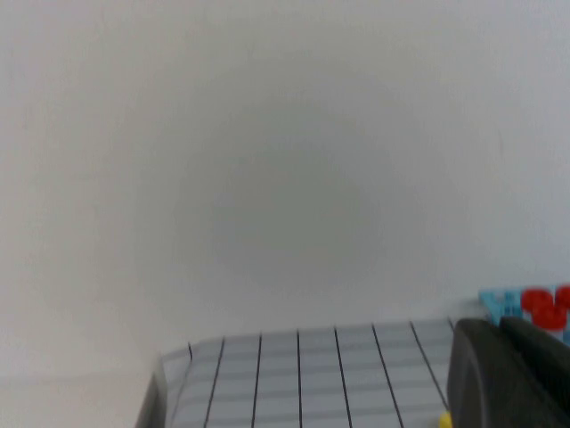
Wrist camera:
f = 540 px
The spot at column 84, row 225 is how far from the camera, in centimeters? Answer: That's 67.5 cm.
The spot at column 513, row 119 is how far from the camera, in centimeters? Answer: That's 61.0 cm.
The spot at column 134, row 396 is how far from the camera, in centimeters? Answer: That's 72.9 cm.
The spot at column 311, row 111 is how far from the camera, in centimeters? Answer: That's 61.5 cm.
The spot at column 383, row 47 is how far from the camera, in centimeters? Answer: That's 58.8 cm.
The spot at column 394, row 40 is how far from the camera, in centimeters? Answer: That's 58.5 cm.
